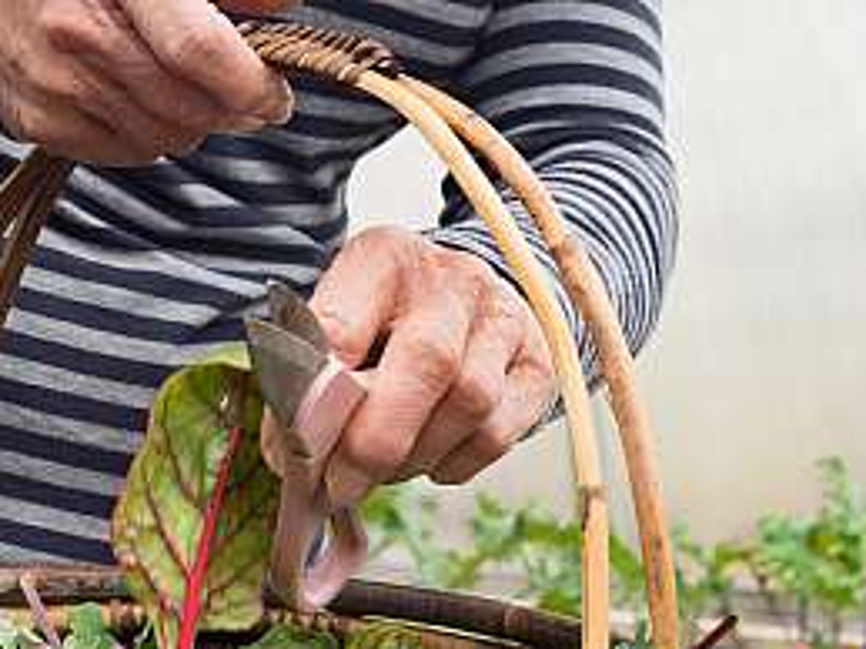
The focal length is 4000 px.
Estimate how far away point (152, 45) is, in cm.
153.3
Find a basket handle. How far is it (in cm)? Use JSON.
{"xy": [586, 473], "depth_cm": 150.6}
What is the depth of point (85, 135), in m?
1.587
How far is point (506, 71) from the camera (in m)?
1.903
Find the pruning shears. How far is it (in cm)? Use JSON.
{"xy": [305, 449], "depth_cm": 157.6}
